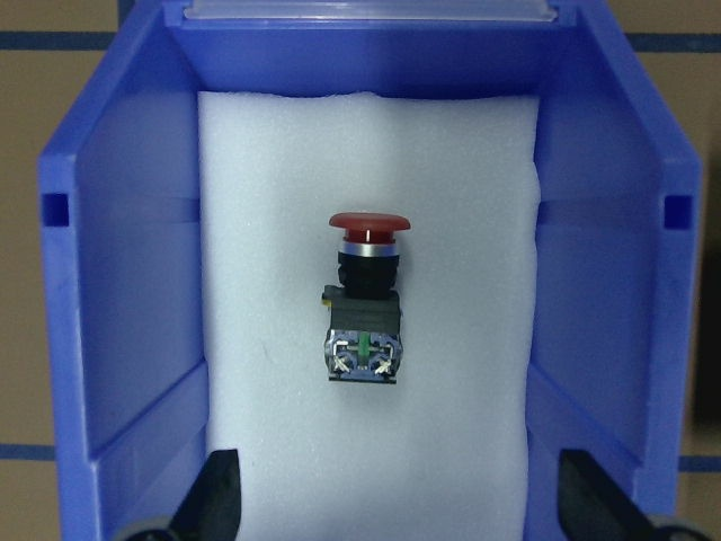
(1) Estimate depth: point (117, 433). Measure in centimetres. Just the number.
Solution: 18.8
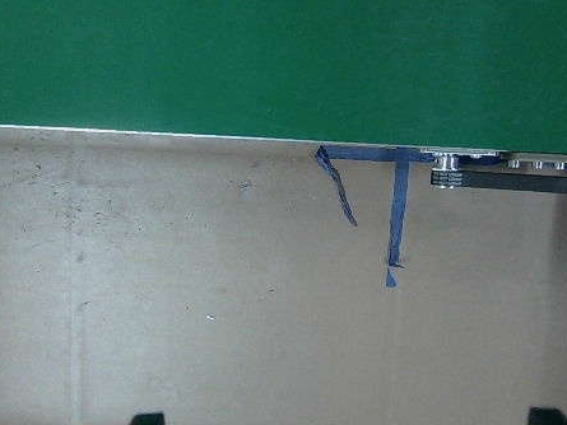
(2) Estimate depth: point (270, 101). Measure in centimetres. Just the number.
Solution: 37.4
